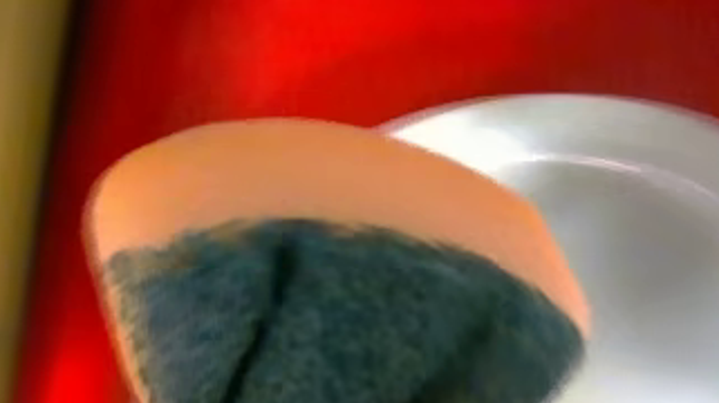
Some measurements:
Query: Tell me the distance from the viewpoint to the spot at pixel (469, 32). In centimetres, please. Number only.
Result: 18.9
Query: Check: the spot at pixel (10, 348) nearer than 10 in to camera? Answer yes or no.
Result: Yes
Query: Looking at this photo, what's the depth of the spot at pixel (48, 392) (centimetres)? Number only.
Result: 17.4
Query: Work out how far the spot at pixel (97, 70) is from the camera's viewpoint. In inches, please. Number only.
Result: 7.0
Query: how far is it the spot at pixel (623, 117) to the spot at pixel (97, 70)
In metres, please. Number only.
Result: 0.133
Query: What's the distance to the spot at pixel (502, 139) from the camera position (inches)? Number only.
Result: 7.4
